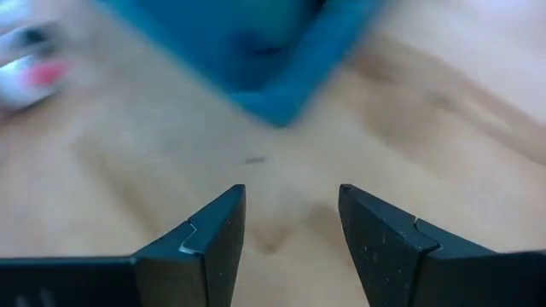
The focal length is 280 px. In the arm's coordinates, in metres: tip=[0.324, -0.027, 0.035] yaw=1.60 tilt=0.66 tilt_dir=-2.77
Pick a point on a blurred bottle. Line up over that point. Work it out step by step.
Blurred bottle: at (31, 72)
Spot straight below the gripper: (312, 207)
Gap right in the image ≈ -0.189 m
Gap up in the image ≈ 0.094 m
Image right, in the arm's axes = (cos(yaw), sin(yaw)) = (cos(1.60), sin(1.60)) = (-0.029, 1.000)
Image up, in the arm's axes = (-sin(yaw), cos(yaw)) = (-1.000, -0.029)
Move = gap right · image right + gap up · image up = -0.189 · (-0.029, 1.000) + 0.094 · (-1.000, -0.029) = (-0.089, -0.192) m
Goal = tip + move = (0.324, -0.027) + (-0.089, -0.192) = (0.235, -0.219) m
Distance to move = √((-0.089)² + (-0.192)²) = 0.212 m
Already lined up (within 0.02 m)? 0.212 ≥ 0.02, so no
